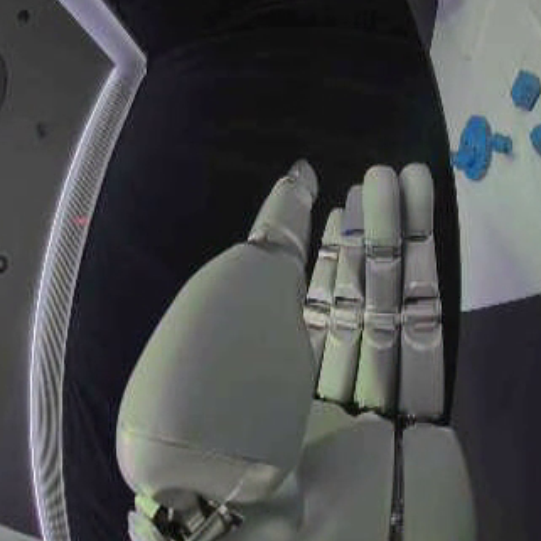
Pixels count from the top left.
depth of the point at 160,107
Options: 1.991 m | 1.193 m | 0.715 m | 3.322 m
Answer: 1.193 m
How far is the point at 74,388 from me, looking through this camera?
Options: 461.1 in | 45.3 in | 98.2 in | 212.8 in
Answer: 45.3 in
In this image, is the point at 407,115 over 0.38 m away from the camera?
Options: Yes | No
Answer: Yes
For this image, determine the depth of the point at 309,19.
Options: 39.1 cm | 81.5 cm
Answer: 81.5 cm
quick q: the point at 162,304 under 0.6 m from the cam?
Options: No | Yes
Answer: No
